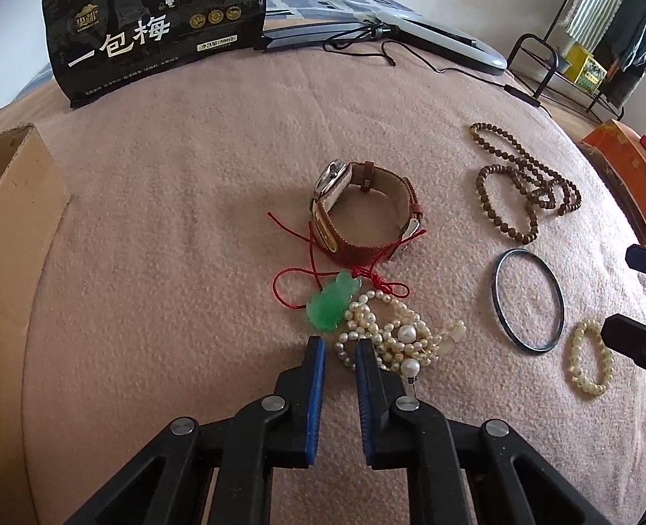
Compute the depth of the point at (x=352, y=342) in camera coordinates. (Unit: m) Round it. ~0.12m
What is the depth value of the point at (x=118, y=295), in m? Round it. ~0.12m
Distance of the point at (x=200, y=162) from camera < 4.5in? no
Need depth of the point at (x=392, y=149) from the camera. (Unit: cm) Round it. ~19cm
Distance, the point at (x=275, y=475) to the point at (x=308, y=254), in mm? ~102mm
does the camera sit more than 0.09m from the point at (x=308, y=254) yes
